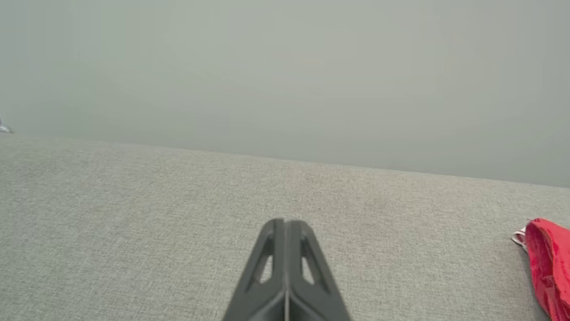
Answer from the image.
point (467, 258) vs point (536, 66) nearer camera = point (467, 258)
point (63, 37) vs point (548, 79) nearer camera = point (548, 79)
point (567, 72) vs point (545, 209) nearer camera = point (545, 209)
